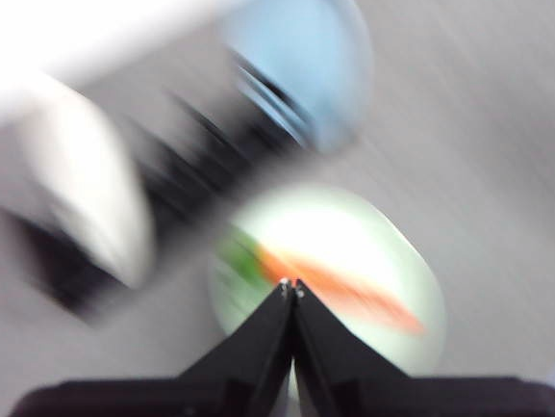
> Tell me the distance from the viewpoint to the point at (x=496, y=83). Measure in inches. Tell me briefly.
The camera is separated from the point at (x=496, y=83) by 24.7 inches.
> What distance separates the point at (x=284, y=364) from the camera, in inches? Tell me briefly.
From where the picture was taken, the point at (x=284, y=364) is about 4.3 inches away.
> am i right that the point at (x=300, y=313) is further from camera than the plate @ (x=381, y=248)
no
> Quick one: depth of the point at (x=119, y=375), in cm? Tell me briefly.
The estimated depth of the point at (x=119, y=375) from the camera is 45.4 centimetres.
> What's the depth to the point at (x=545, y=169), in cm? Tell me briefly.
The point at (x=545, y=169) sits 56.2 centimetres from the camera.
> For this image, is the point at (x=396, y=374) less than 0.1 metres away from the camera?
yes
